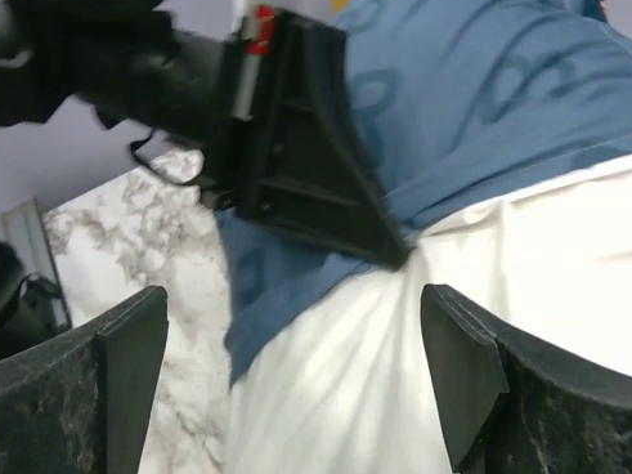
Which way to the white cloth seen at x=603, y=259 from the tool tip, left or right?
right
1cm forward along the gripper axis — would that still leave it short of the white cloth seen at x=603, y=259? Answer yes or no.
Yes.
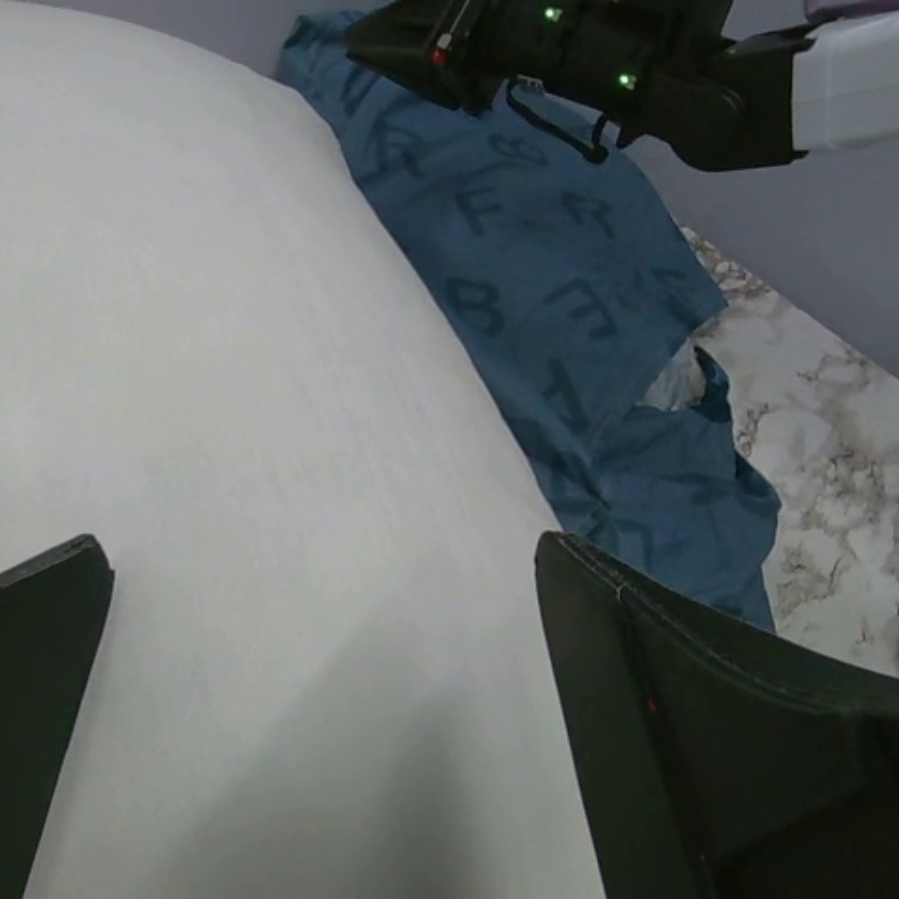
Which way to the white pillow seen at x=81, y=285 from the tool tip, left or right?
left
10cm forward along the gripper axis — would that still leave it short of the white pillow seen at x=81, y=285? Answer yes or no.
No.
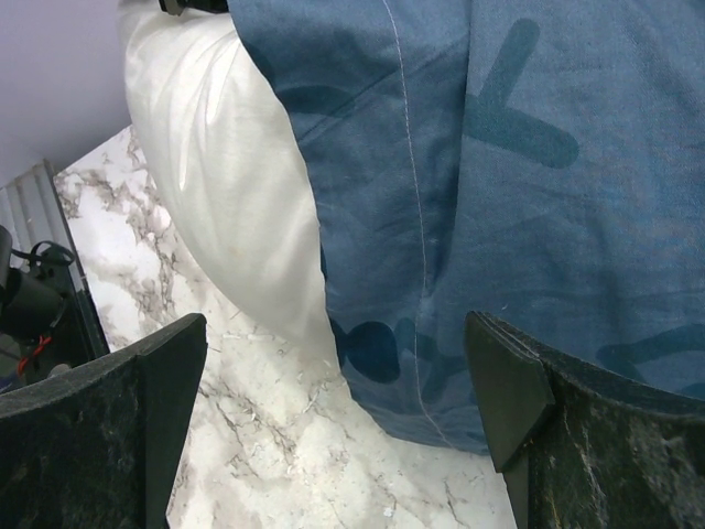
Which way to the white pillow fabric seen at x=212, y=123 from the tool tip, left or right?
left
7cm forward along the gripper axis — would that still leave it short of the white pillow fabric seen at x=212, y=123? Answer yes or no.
Yes.
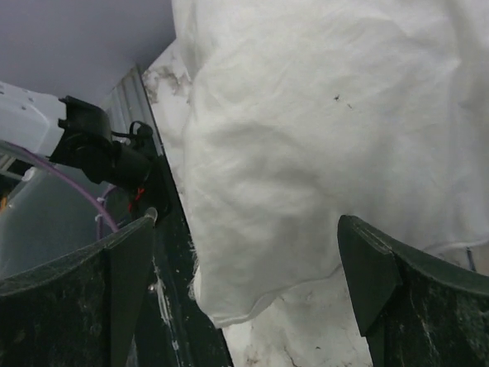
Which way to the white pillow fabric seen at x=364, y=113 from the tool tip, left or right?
right
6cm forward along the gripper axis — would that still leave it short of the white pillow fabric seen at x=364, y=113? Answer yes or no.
No.
